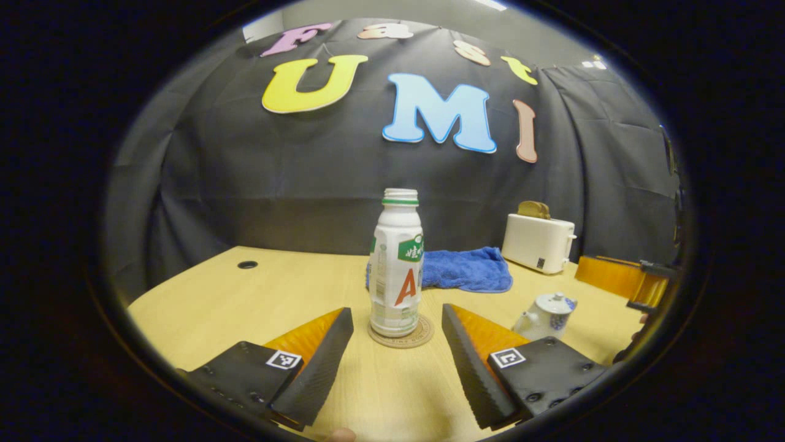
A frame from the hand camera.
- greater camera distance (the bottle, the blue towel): The blue towel.
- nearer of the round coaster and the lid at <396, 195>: The lid.
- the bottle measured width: 2.3 in.
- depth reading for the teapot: 6.3 in.
